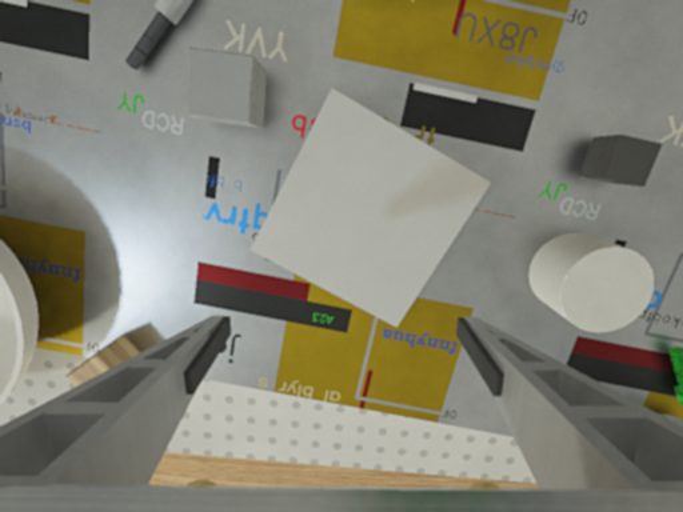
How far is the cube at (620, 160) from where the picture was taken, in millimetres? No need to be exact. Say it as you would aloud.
One hundred seventy-six millimetres.
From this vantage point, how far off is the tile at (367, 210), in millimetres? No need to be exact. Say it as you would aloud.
One hundred ninety-six millimetres.
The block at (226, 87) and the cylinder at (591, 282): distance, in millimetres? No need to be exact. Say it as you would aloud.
One hundred ninety-three millimetres.
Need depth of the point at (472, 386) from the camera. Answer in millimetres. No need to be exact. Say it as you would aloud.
Two hundred thirty-one millimetres.
